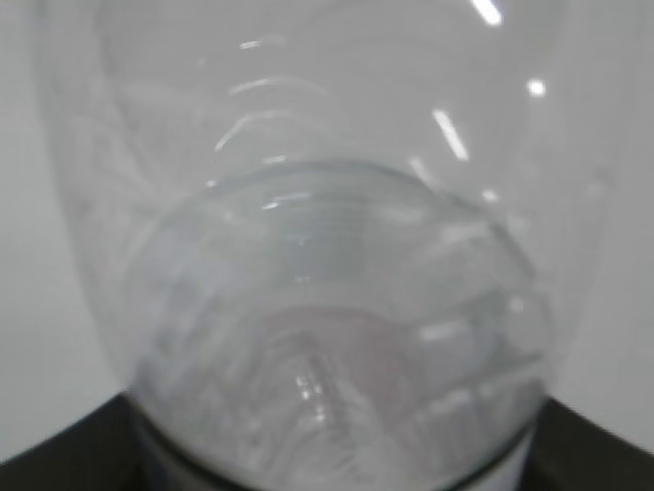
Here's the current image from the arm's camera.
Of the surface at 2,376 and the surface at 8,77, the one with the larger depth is the surface at 8,77.
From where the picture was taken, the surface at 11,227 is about 39.1 cm away.
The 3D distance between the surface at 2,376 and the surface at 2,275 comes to 7.9 cm.
